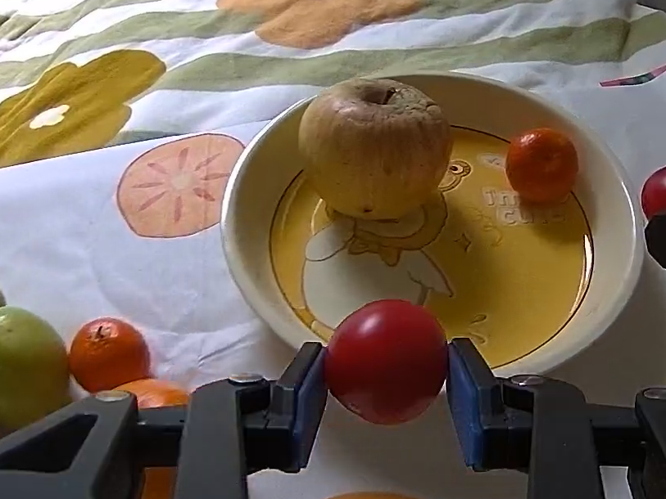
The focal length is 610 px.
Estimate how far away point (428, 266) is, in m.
0.293
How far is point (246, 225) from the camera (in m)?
0.286
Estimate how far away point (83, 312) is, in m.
0.279
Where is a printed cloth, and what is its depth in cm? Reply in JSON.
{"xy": [170, 224], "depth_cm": 31.7}
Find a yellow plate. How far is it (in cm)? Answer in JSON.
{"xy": [244, 257], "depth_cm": 26.4}
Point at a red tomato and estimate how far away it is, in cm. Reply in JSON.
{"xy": [387, 361], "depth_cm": 13.7}
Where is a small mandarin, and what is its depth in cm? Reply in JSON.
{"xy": [109, 355], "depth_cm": 23.5}
